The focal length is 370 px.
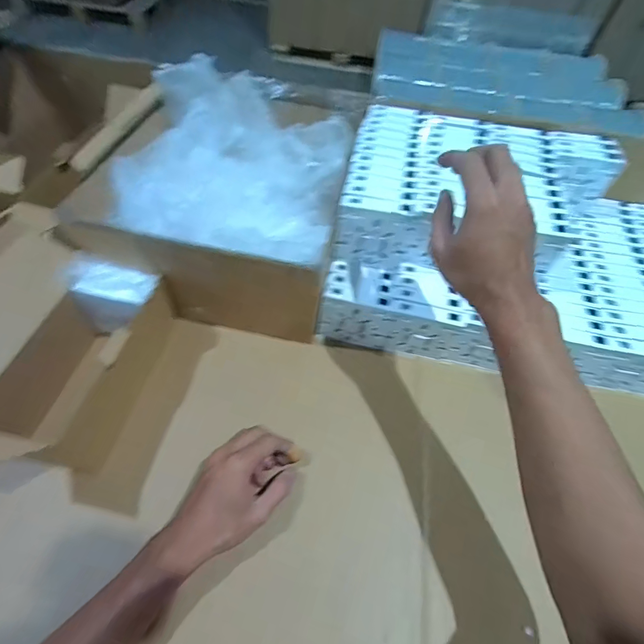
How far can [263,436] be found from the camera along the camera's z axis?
0.385 meters

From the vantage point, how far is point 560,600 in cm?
26.6

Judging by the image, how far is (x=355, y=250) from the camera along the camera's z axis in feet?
1.551

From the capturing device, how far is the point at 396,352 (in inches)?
20.32

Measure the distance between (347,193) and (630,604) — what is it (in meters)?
0.412

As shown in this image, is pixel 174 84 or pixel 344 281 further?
pixel 174 84

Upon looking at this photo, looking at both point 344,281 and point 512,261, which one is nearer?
point 512,261

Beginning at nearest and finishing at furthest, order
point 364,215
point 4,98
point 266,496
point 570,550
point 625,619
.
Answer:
point 625,619 < point 570,550 < point 266,496 < point 364,215 < point 4,98

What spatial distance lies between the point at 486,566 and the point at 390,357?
0.254 m

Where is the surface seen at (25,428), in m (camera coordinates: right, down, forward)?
(-0.323, 0.115, 0.389)

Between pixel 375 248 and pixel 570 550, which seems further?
pixel 375 248

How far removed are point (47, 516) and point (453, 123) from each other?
69.4cm

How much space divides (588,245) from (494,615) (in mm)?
492

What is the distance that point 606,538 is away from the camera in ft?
0.787

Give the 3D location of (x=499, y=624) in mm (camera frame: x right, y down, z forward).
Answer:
(166, 284, 346)

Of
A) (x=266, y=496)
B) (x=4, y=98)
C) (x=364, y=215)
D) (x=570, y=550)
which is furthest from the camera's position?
(x=4, y=98)

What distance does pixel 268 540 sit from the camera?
0.370 meters

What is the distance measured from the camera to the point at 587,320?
47.3 cm

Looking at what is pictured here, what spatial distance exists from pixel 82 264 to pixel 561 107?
7.559 ft

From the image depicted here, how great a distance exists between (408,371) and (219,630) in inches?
13.90

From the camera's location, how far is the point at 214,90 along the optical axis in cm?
54.8

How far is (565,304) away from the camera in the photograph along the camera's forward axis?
48.4cm

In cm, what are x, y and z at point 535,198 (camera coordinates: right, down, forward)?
(25.4, -14.7, 45.6)
